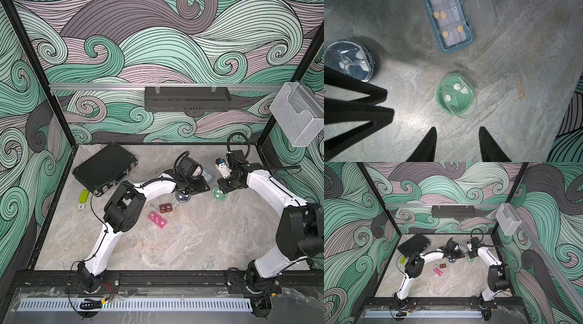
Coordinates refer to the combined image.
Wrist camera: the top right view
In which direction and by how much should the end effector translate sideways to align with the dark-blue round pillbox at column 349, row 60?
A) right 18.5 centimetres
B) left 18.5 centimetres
B) left 18.5 centimetres
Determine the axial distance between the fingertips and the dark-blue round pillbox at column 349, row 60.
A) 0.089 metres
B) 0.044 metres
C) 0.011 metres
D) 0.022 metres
A) 0.089 metres
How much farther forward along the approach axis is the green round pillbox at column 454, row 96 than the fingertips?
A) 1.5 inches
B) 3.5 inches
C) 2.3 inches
B) 3.5 inches
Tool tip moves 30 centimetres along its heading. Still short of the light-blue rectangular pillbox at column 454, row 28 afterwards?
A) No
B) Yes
A) No
